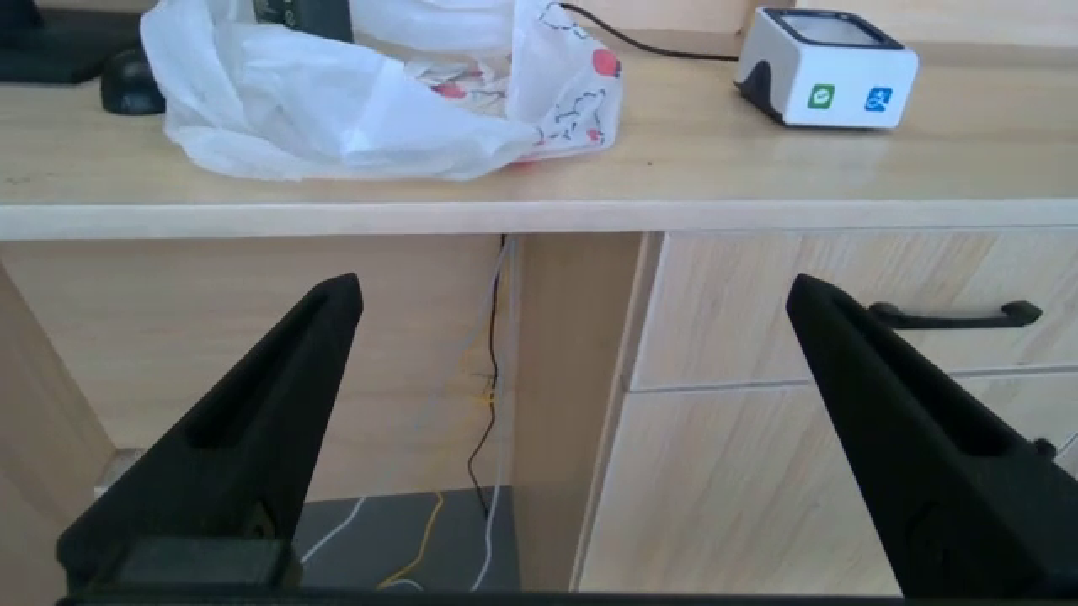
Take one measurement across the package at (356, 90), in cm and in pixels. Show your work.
Actual span ≈ 28.1 cm
Endpoints: (162, 90), (622, 90)
Span in pixels = 622 - 162 = 460 px
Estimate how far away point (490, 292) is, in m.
0.862
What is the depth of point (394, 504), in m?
1.131
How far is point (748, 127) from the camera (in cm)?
40.4
